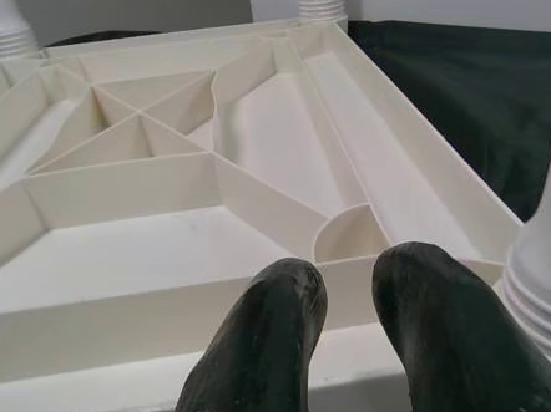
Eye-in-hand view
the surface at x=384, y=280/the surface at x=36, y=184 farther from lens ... The surface at x=36, y=184
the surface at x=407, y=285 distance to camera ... 8.4 cm
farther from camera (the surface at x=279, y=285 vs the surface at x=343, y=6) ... The surface at x=343, y=6
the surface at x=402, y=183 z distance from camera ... 25.7 cm
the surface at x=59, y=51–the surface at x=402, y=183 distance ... 34.9 cm
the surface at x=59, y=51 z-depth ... 46.0 cm
